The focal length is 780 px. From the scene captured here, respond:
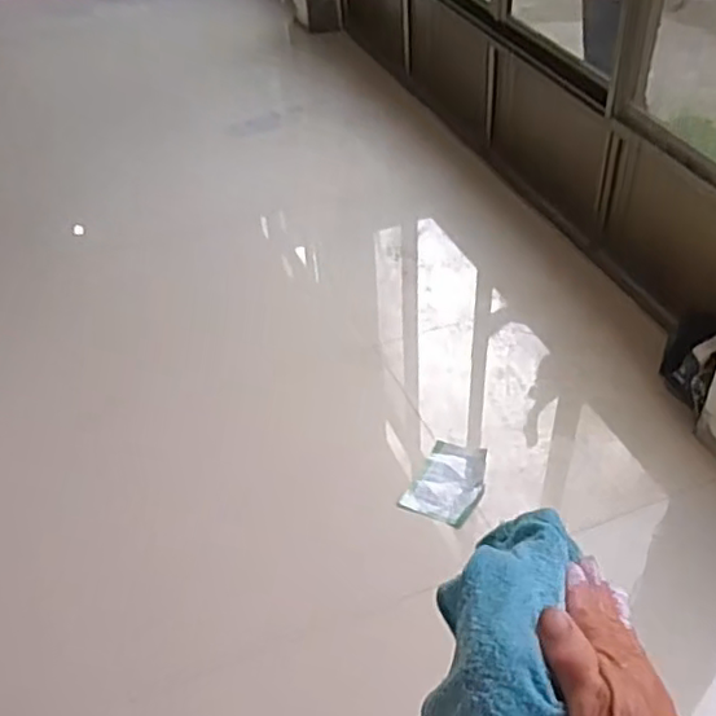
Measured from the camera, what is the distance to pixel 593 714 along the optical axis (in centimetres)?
33.0

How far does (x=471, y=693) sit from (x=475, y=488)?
150.7 centimetres

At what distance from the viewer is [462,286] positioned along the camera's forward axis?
103.93 inches

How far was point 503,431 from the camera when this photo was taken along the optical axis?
6.470 feet

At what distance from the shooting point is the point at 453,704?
35.9 cm

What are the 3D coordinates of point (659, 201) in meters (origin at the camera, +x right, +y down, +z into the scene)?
(0.924, -0.466, 2.369)

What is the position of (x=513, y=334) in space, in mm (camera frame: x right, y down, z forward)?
(483, -64, 2363)

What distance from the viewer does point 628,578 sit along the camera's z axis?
90.47 inches

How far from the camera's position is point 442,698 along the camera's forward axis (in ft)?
1.226

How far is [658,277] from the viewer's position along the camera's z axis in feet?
8.041

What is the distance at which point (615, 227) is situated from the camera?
250.0 cm

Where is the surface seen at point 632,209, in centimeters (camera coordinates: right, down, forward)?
(86.6, -45.4, 244.1)

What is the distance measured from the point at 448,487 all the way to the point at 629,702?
1504 mm

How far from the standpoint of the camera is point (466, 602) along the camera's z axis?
39.0 cm
